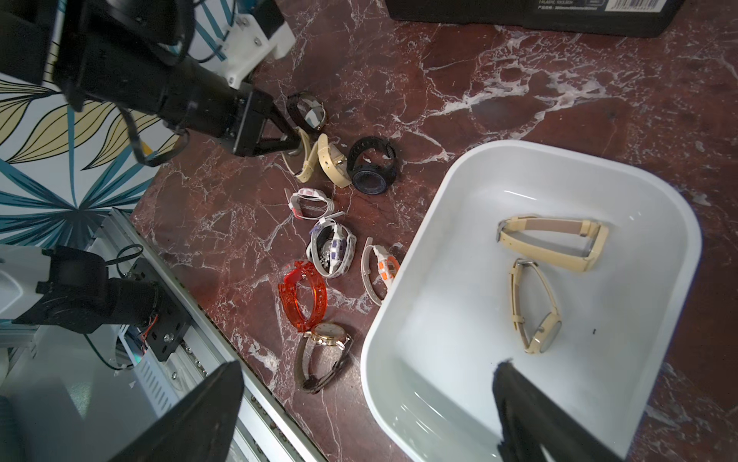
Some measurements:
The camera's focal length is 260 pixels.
Question: Which word, right or left, makes 'the cream watch is not to the ___ of the gripper' false from the camera's view?
Answer: left

Question: Would the cream watch survive a crop that discards everything to the left of the gripper?
Answer: no

